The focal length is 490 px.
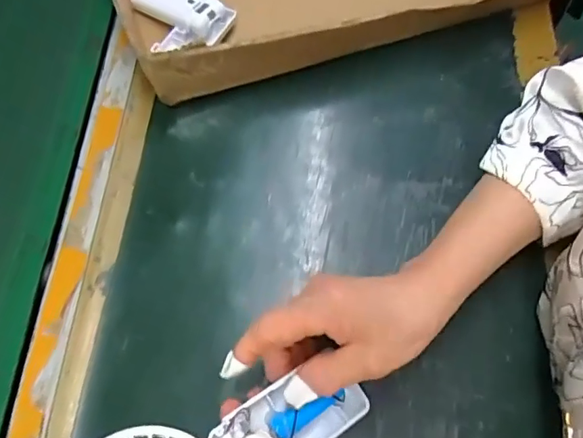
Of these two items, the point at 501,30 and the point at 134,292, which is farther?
the point at 501,30

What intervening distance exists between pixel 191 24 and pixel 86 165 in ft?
0.522

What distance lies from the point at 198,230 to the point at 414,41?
0.879ft

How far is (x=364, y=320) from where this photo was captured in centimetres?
26.8

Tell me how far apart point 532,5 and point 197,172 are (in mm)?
379

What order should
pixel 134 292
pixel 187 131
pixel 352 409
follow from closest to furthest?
pixel 352 409
pixel 134 292
pixel 187 131

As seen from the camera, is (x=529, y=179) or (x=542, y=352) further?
(x=542, y=352)

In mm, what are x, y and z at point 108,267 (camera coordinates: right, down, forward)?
(-143, 38, 387)

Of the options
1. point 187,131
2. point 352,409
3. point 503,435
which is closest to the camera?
point 352,409

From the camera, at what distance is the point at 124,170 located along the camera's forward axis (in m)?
0.425

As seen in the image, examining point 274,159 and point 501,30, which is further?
point 501,30

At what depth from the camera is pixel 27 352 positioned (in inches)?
14.48

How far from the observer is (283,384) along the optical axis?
0.945 feet

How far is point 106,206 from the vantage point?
40.4 centimetres

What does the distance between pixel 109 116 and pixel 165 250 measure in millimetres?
141

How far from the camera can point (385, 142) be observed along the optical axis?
43.1cm

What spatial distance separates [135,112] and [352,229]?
22.4 centimetres

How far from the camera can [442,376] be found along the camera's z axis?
13.50 inches

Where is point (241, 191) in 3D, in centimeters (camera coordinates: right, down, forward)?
(-4.2, -2.4, 41.2)

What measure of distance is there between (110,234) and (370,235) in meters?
0.208

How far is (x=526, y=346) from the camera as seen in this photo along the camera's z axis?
1.172ft

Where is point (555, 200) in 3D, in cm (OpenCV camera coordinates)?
(17.5, -1.3, 31.9)

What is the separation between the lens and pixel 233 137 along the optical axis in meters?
0.431
